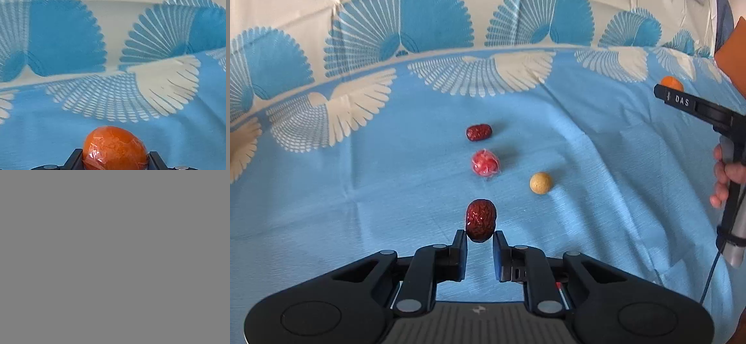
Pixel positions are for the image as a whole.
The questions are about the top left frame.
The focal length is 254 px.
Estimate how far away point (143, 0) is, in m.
0.405
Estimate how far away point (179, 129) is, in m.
0.308
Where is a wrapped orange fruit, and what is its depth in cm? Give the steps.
Position in the image: (115, 158)
Edges: (82, 154), (148, 154)
Apparent size = 148 - 82 = 66 px
Real size ≈ 3.6 cm
Distance = focal length × real size / apparent size = 254 × 3.6 / 66 = 13.9 cm
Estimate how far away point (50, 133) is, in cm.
29.1
